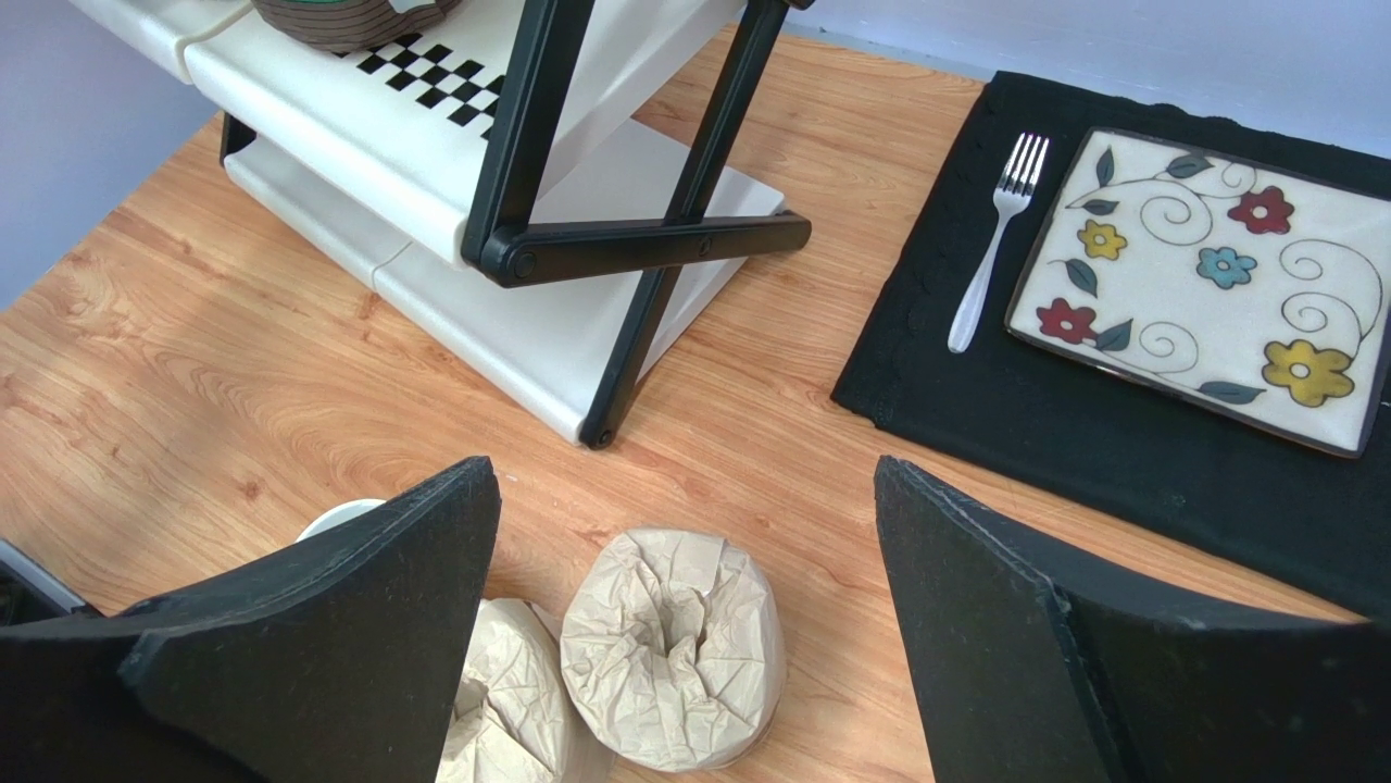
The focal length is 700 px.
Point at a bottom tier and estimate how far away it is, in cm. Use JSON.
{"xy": [534, 335], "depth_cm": 51.0}
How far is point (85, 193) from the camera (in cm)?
66.2
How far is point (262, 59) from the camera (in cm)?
36.6
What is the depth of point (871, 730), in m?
0.390
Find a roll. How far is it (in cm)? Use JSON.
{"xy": [674, 659], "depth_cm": 31.5}
